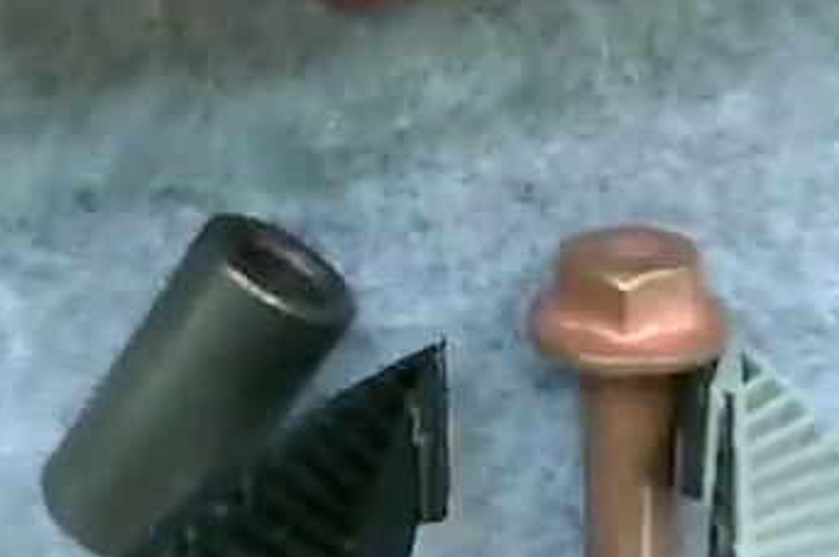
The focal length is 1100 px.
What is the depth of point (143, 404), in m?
0.108
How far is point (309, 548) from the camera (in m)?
0.094
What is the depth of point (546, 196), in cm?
11.6
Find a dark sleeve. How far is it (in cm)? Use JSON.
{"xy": [199, 384], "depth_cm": 10.7}
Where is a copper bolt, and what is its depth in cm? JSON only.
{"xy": [632, 357], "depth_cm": 10.7}
